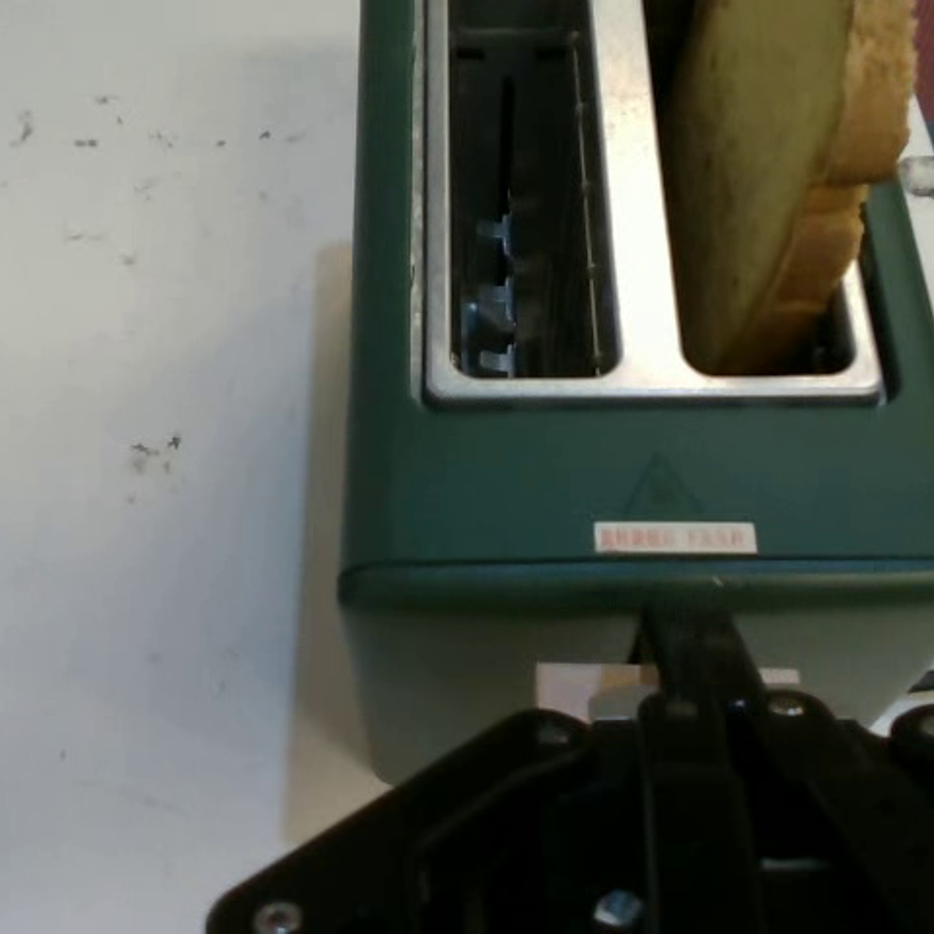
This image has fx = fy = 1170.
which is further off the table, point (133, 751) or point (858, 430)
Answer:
Point (858, 430)
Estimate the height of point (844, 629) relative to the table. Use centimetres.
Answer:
14.6 centimeters
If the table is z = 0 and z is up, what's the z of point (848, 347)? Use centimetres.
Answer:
16.0 centimeters
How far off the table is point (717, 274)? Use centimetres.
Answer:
14.1 centimeters
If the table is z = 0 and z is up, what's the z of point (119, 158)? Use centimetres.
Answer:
0.0 centimeters
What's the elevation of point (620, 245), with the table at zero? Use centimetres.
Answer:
16.2 centimeters
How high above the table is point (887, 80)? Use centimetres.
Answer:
20.6 centimeters
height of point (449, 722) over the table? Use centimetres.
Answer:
8.8 centimeters
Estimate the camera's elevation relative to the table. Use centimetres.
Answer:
36.7 centimeters
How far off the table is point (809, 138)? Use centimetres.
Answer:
18.9 centimeters
